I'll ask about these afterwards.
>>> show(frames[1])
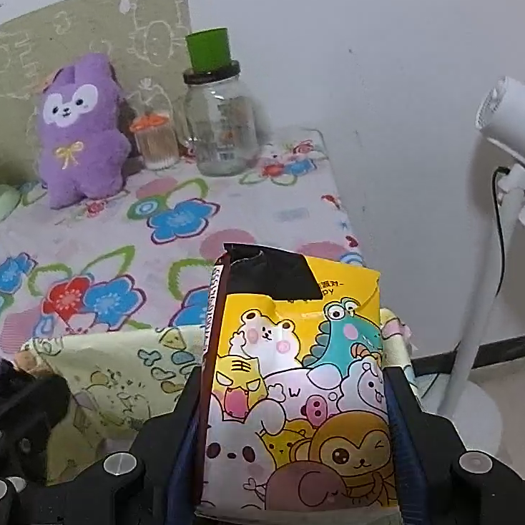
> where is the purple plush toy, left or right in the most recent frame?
left
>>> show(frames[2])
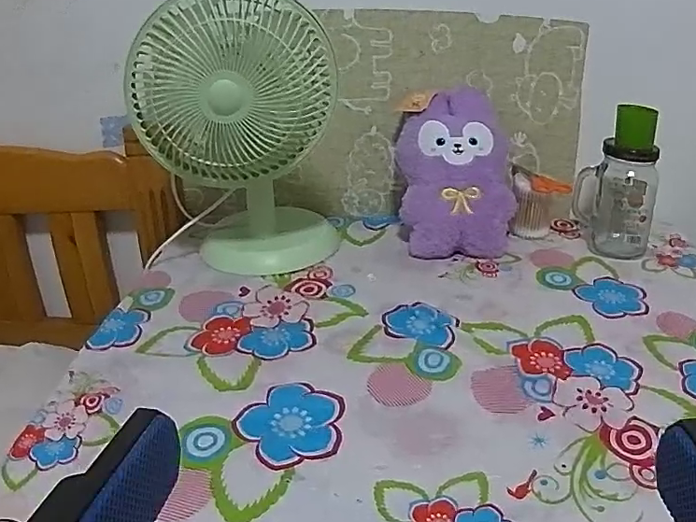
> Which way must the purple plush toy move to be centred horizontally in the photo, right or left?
left
